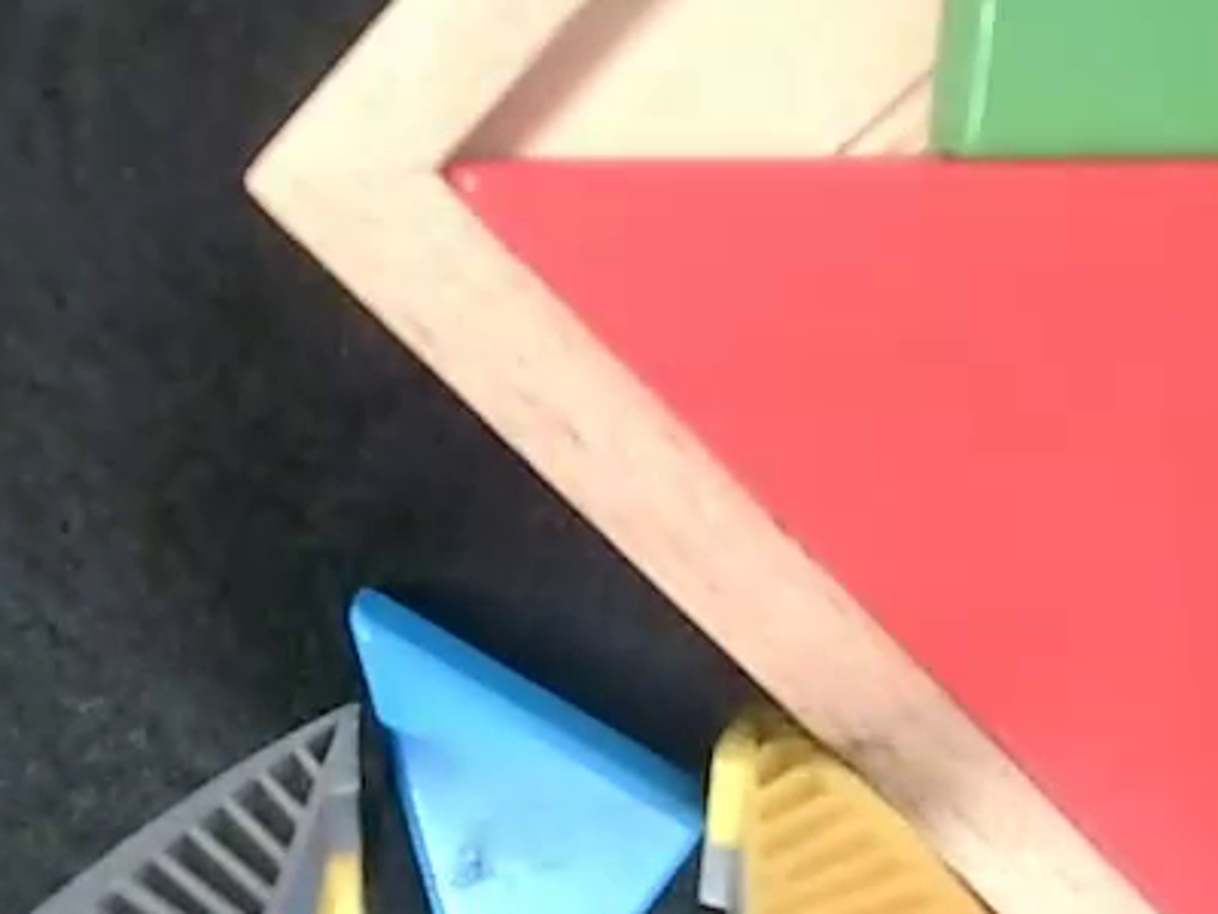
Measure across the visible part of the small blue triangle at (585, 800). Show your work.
Real size ≈ 2.3 cm
Edge pixels: (414, 850), (680, 773)
Size in the image = √((680 − 414)² + (850 − 773)²) = 277 px
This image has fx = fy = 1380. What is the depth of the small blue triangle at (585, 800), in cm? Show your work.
Depth = focal length × real size ÷ size in the image = 1380 × 2.3 ÷ 277 = 11.5 cm
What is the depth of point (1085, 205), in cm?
9.4
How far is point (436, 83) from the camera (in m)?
0.096
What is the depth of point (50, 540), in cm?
11.5
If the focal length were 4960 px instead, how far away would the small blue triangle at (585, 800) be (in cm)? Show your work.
Depth = focal length × real size ÷ size in the image = 4960 × 2.3 ÷ 277 = 41.2 cm
